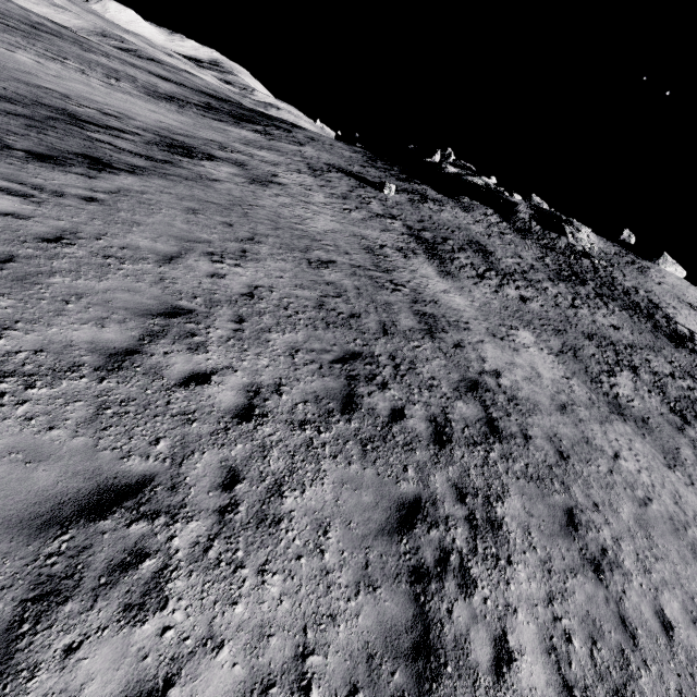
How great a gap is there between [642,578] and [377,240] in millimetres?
18052

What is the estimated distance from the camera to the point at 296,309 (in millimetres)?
9586

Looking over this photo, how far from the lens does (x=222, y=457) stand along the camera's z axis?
4.93 m

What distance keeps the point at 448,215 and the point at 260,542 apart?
38.1 metres

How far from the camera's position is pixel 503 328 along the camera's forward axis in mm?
17031

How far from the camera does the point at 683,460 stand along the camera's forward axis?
42.9 ft

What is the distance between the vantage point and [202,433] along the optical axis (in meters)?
5.10

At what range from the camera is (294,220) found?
1655cm

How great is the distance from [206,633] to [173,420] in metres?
2.68

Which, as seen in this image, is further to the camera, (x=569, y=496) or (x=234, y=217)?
(x=234, y=217)

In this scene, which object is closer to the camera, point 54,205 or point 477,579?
point 477,579

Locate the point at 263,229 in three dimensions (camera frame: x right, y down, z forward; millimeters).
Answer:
(-3319, -4630, 13531)

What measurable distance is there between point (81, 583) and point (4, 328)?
155 inches

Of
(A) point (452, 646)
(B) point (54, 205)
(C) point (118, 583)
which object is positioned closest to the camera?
(C) point (118, 583)

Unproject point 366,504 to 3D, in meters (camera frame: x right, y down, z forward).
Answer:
(0.28, 2.42, 5.41)

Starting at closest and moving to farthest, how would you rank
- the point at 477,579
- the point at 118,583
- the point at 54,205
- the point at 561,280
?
the point at 118,583
the point at 477,579
the point at 54,205
the point at 561,280

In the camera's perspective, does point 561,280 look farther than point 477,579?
Yes

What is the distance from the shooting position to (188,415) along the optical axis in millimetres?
5262

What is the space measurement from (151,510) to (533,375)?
13.4m

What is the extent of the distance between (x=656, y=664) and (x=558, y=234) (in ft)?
162

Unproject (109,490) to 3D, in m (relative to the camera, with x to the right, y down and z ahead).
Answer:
(-2.70, 1.60, 3.93)

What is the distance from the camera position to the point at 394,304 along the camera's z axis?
1301cm

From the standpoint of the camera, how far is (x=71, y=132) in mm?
13219
